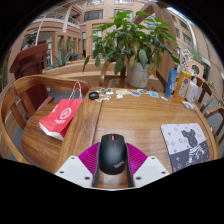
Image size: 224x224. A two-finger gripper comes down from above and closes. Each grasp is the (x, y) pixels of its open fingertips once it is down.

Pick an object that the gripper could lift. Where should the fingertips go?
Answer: [[84, 97], [103, 95]]

